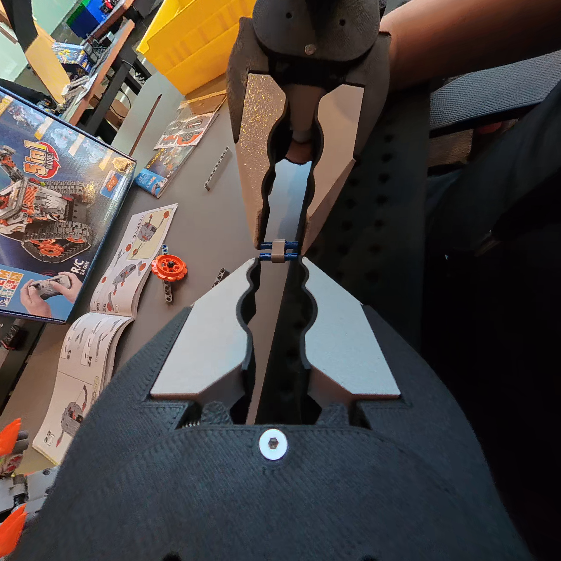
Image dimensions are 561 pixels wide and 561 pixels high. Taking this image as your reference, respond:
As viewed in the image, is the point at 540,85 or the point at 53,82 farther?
the point at 53,82

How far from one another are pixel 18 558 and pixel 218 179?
363 millimetres

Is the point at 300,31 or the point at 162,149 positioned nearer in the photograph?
the point at 300,31

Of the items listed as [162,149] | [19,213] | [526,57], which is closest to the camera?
[526,57]

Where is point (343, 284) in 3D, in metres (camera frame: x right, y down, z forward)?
(0.047, 0.003, 0.175)

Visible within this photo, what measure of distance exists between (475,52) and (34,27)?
7.395 feet

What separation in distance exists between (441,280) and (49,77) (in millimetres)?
2271

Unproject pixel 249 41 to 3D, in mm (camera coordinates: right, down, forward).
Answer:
(-18, -140, 138)

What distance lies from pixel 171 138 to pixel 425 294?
53.8 centimetres

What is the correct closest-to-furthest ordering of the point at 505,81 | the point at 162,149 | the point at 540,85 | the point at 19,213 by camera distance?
1. the point at 540,85
2. the point at 505,81
3. the point at 19,213
4. the point at 162,149

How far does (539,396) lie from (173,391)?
164mm

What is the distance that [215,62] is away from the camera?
452 mm

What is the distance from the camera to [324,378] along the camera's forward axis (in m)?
0.068

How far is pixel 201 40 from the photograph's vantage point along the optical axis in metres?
0.421

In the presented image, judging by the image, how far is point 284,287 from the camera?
0.203 meters

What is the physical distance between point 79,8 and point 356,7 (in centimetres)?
298.3

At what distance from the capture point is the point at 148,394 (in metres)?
0.064

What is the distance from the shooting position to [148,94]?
2.221 feet

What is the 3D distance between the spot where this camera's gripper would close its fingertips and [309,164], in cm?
16.6

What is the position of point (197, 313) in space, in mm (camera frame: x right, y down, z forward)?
(-32, 13, 91)

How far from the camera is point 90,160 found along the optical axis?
0.409 metres

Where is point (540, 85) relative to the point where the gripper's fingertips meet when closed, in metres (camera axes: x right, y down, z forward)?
(0.297, -0.207, 0.115)

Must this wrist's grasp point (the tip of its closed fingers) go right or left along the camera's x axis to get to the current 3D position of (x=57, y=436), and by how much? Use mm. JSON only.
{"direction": "left", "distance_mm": 283}

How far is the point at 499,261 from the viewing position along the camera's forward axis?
131 millimetres

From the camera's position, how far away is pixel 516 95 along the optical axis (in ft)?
0.909

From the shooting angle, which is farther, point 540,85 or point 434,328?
point 540,85

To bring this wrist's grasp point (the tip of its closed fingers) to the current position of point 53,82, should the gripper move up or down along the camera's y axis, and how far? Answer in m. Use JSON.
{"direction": "up", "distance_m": 1.181}
